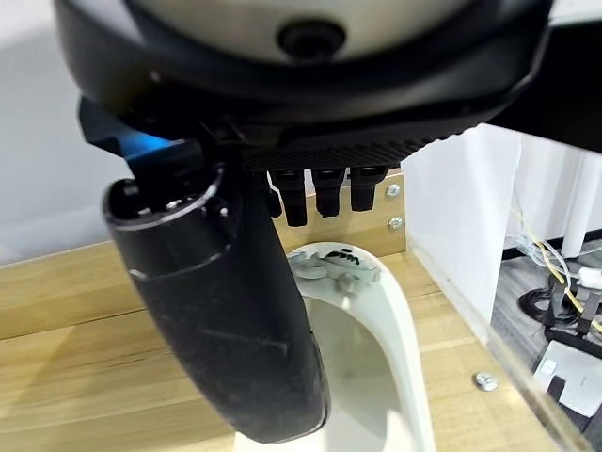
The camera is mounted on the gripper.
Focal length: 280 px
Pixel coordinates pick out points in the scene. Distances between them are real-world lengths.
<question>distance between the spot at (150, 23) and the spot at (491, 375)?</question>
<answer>24.1cm.</answer>
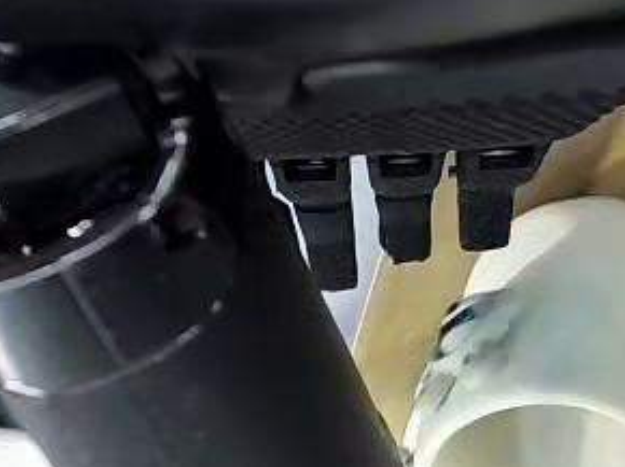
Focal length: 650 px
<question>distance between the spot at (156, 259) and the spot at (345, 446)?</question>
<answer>3.0cm.</answer>
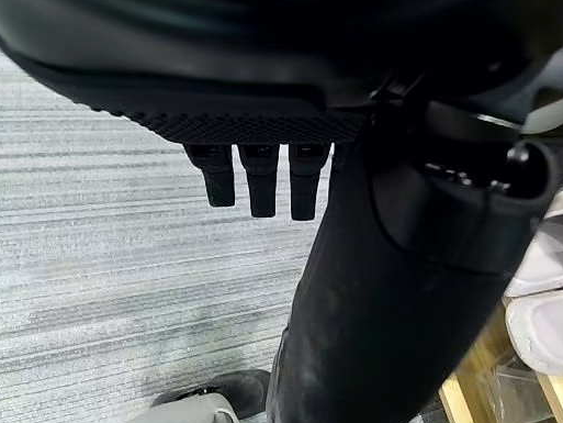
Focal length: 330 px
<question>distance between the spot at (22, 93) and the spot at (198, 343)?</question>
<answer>56.6cm.</answer>
